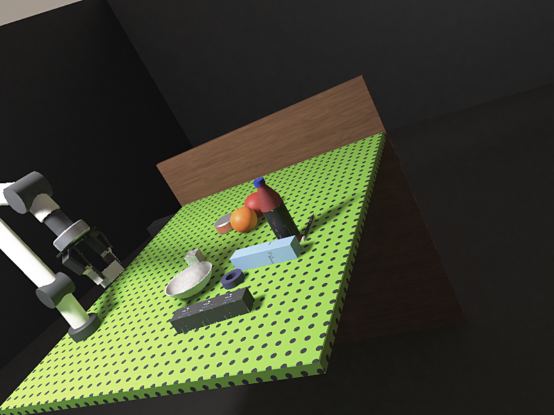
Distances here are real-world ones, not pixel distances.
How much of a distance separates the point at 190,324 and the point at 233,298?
0.13 meters

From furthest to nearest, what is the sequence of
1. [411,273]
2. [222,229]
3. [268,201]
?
[411,273]
[222,229]
[268,201]

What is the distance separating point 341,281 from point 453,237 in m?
1.79

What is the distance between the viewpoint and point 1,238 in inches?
51.21

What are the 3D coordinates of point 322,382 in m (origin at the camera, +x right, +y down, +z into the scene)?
(0.199, 0.771, 2.114)

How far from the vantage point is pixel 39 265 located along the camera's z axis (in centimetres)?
133.0

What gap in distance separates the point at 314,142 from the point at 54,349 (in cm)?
111.2

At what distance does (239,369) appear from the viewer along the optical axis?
0.90 m

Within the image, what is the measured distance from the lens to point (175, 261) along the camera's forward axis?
1.57 meters

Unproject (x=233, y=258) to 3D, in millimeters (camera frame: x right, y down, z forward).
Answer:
(-113, 133, 1259)

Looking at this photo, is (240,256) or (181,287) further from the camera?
(181,287)

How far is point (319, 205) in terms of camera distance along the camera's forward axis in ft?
4.62

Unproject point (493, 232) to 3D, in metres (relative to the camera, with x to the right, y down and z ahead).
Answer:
(1.112, 0.126, 2.474)

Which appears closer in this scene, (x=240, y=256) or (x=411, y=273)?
(x=240, y=256)

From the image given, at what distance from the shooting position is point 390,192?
6.000 ft

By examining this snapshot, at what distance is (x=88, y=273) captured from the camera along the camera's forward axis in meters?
1.11

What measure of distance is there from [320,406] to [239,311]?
1135 mm

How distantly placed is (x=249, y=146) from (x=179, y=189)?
41.1 cm

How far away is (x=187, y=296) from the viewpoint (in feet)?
4.12

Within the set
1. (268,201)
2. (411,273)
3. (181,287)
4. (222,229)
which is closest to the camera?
(268,201)

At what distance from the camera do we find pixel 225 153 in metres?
1.95

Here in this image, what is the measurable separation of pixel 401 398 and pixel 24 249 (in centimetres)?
141.8

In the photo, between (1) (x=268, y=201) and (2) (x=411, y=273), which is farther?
(2) (x=411, y=273)
